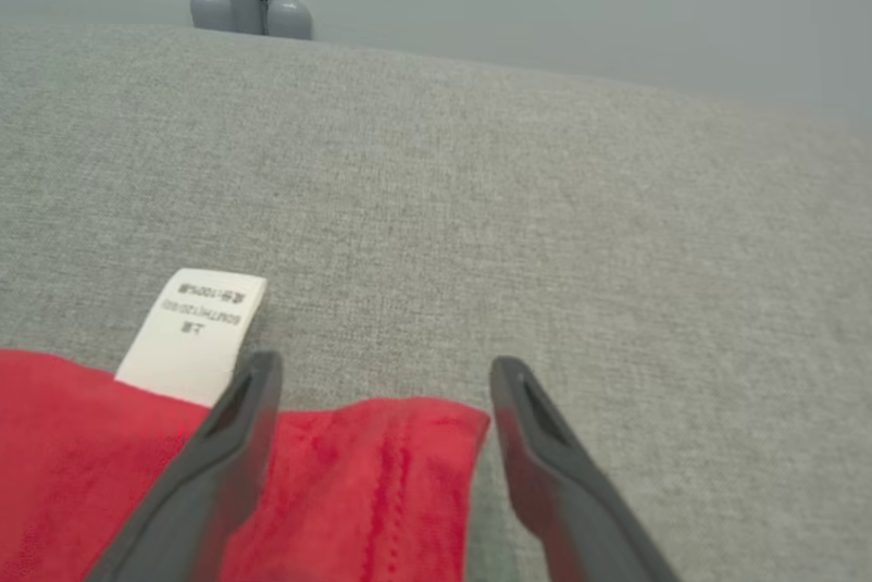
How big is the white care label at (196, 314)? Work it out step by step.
True size ≈ 3.0 cm
Opposite edges: (165, 395), (214, 271)
Size in pixels = √((214 − 165)² + (395 − 271)²) = 133 px
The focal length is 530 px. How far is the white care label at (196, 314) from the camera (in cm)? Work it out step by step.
Depth = focal length × true size ÷ size in pixels = 530 × 3.0 ÷ 133 = 12.0 cm
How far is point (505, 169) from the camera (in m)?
0.177
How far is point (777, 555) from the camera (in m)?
0.113
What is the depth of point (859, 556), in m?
0.115
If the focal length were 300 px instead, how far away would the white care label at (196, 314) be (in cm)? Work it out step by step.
Depth = focal length × true size ÷ size in pixels = 300 × 3.0 ÷ 133 = 6.8 cm
